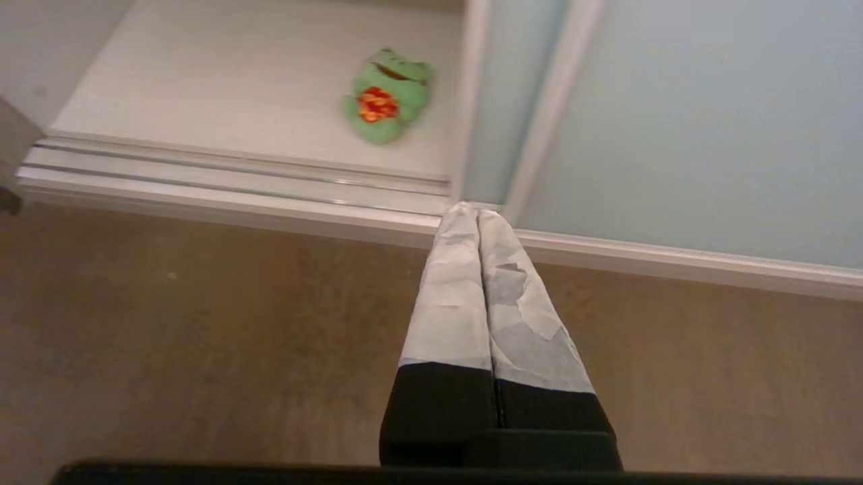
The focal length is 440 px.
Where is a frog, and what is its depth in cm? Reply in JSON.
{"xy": [388, 100], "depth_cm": 73.3}
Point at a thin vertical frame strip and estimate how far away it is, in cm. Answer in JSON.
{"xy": [555, 100], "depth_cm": 44.9}
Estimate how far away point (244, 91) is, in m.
0.811
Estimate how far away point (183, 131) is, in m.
0.771
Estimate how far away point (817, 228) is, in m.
0.609
